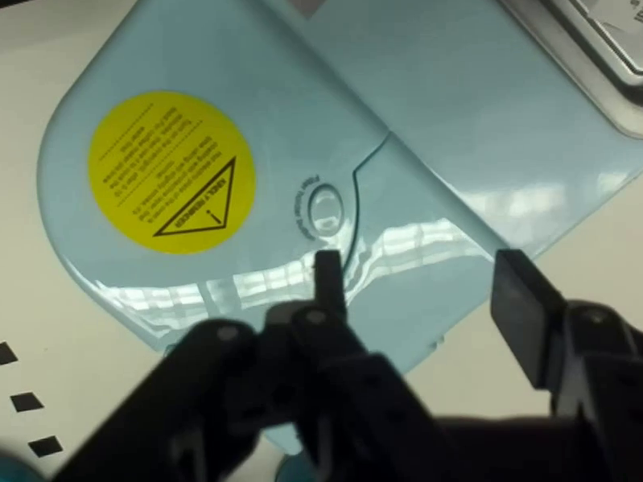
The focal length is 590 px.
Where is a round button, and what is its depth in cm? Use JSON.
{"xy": [323, 206], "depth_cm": 22.5}
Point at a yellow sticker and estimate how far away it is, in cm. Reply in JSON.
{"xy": [170, 154], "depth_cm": 22.2}
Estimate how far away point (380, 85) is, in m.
0.215
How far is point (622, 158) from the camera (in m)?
0.220
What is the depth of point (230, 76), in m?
0.211
